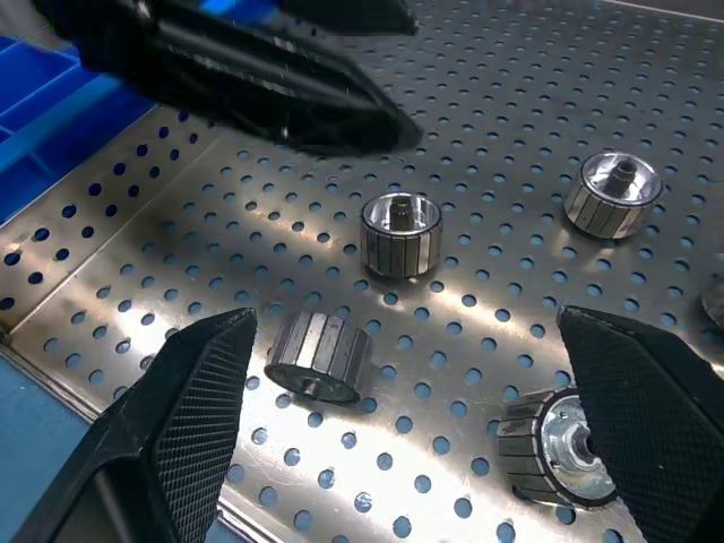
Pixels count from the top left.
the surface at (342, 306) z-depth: 20.6 centimeters
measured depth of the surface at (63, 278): 21.9 centimeters
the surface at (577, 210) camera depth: 21.7 centimeters
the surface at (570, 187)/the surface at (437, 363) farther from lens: The surface at (570, 187)
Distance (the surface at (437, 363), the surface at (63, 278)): 18.5 centimeters
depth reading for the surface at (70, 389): 18.6 centimeters
